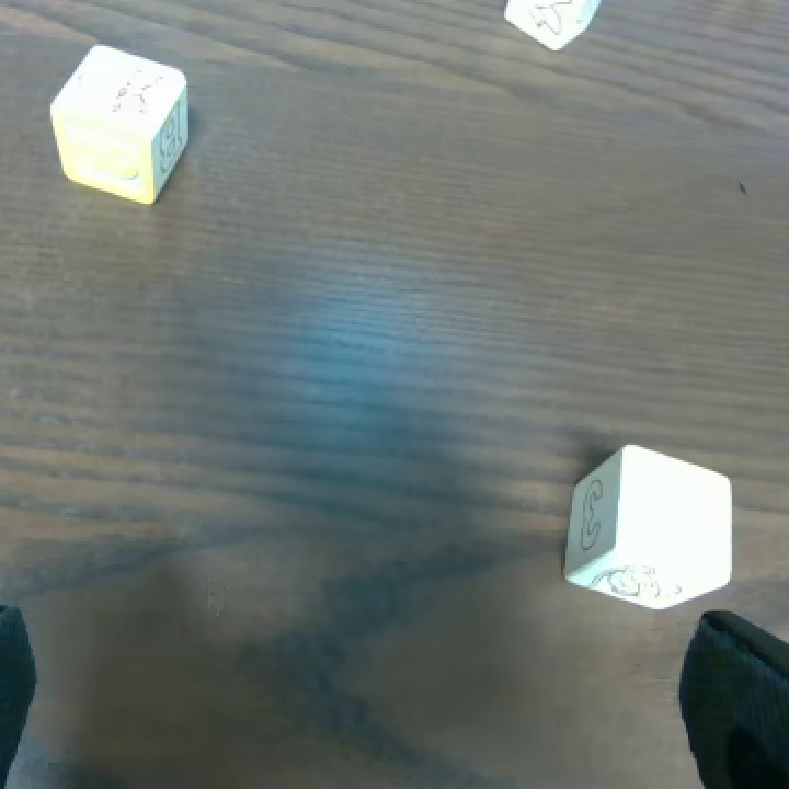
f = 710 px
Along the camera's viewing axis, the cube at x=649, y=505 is 0.174 metres out.
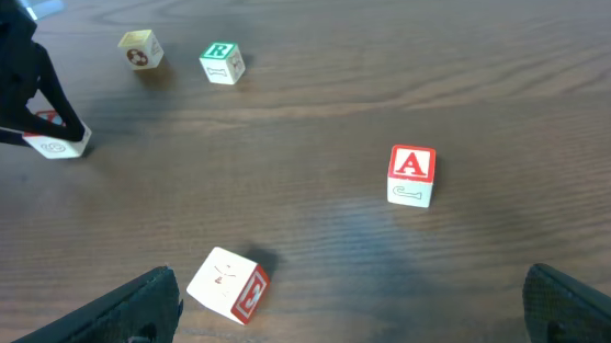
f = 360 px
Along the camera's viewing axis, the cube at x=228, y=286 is 0.197 metres out.
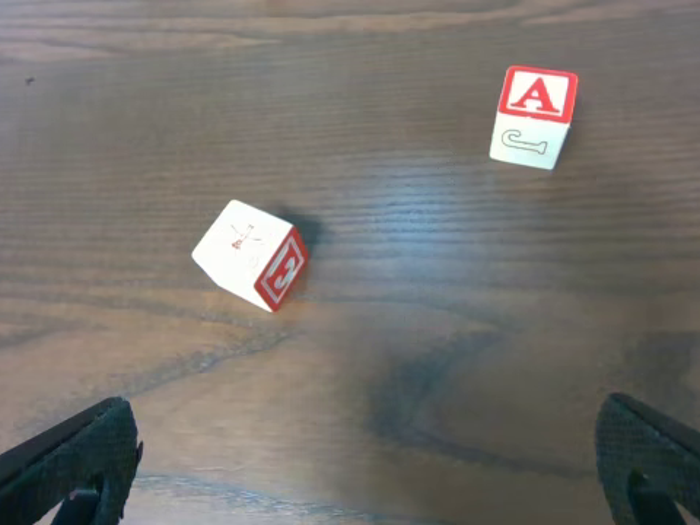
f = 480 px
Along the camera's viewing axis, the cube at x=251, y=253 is 0.181 metres out.
